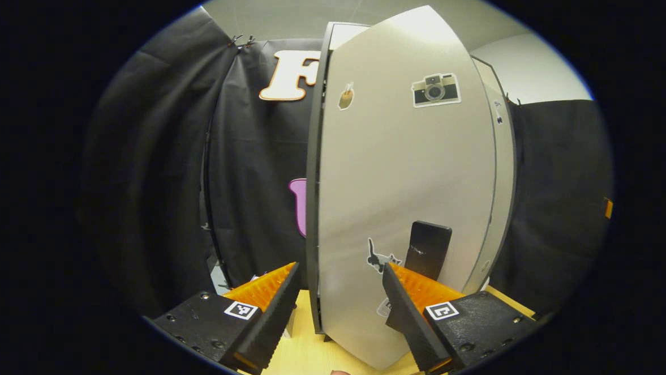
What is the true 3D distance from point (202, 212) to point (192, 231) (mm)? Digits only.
104
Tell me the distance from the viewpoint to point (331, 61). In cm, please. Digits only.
27.2
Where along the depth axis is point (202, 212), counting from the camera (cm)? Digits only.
57.0
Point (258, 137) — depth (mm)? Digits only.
619
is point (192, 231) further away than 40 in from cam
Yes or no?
No
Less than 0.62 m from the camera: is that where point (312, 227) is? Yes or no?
Yes
